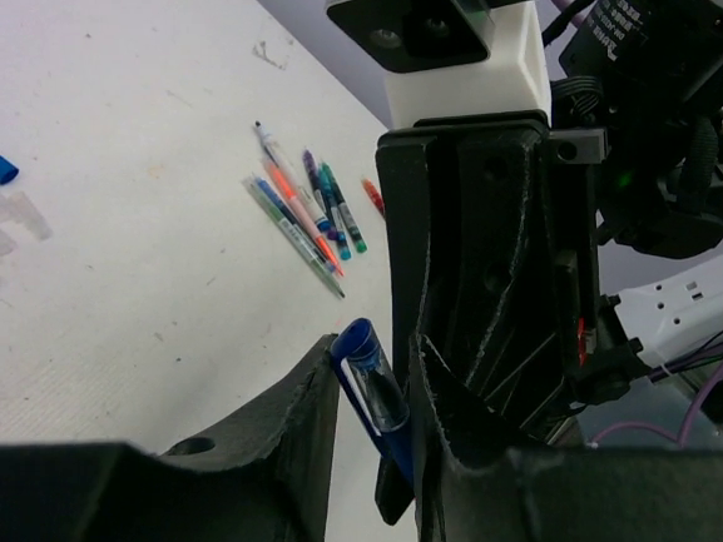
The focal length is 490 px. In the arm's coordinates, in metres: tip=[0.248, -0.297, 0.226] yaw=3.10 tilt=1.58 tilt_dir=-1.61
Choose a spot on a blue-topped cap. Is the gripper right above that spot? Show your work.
Blue-topped cap: pixel (357, 346)
Spot straight below the gripper: (165, 509)
Error right in the picture ≈ -0.016 m (measured in the arm's xy plane; from this camera angle, the point appears right of the landing spot)
Error up in the picture ≈ -0.017 m (measured in the arm's xy plane; from this camera angle, the point appears above the landing spot)
Picture right, in the arm's axes = (cos(yaw), sin(yaw)) = (cos(3.10), sin(3.10)) = (-0.999, 0.042)
Picture up, in the arm's axes = (-sin(yaw), cos(yaw)) = (-0.042, -0.999)
Move = error right × picture right + error up × picture up = -0.016 × (-0.999, 0.042) + (-0.017) × (-0.042, -0.999) = (0.017, 0.016) m
Goal = tip + move = (0.248, -0.297) + (0.017, 0.016) = (0.265, -0.281) m
Length of the move = √(0.017² + 0.016²) = 0.023 m
Lined up (within 0.02 m)? 0.023 ≥ 0.02, so no
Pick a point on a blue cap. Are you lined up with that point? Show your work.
Blue cap: pixel (9, 170)
Spot straight below the gripper: (165, 509)
Error right in the picture ≈ -0.160 m
Error up in the picture ≈ 0.173 m
Picture right, in the arm's axes = (cos(yaw), sin(yaw)) = (cos(3.10), sin(3.10)) = (-0.999, 0.042)
Picture up, in the arm's axes = (-sin(yaw), cos(yaw)) = (-0.042, -0.999)
Move = error right × picture right + error up × picture up = -0.160 × (-0.999, 0.042) + 0.173 × (-0.042, -0.999) = (0.153, -0.180) m
Goal = tip + move = (0.248, -0.297) + (0.153, -0.180) = (0.401, -0.477) m
Length of the move = √(0.153² + (-0.180)²) = 0.236 m
Lined up (within 0.02 m)? 0.236 ≥ 0.02, so no
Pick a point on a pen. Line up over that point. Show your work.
Pen: pixel (288, 229)
Spot straight below the gripper: (165, 509)
Error right in the picture ≈ 0.033 m
Error up in the picture ≈ 0.245 m
Picture right, in the arm's axes = (cos(yaw), sin(yaw)) = (cos(3.10), sin(3.10)) = (-0.999, 0.042)
Picture up, in the arm's axes = (-sin(yaw), cos(yaw)) = (-0.042, -0.999)
Move = error right × picture right + error up × picture up = 0.033 × (-0.999, 0.042) + 0.245 × (-0.042, -0.999) = (-0.043, -0.243) m
Goal = tip + move = (0.248, -0.297) + (-0.043, -0.243) = (0.205, -0.540) m
Length of the move = √((-0.043)² + (-0.243)²) = 0.247 m
Lined up to begin with (within 0.02 m)? 0.247 ≥ 0.02, so no
